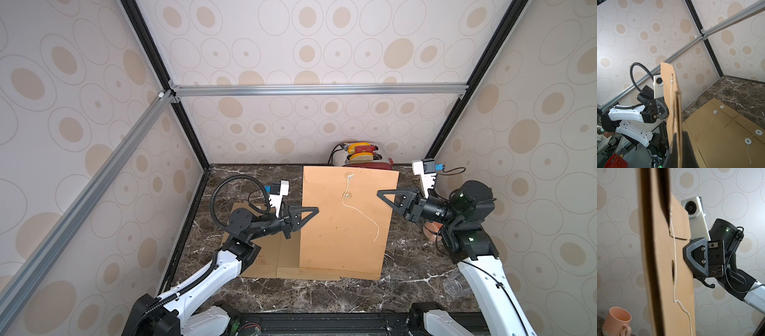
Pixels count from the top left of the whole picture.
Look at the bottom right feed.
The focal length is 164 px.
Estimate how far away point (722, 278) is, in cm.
36.9
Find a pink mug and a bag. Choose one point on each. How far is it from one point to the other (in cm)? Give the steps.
Pink mug: at (617, 325), depth ≈ 60.0 cm
Bag: at (659, 277), depth ≈ 8.2 cm
Offset across the image ≈ 25.8 cm
Depth offset = 60.0 − 8.2 = 51.8 cm
Straight-line distance = √(offset across the image² + depth offset²) = √(25.8² + 51.8²) = 57.9 cm
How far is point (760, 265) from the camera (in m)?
0.708
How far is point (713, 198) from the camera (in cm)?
68.9
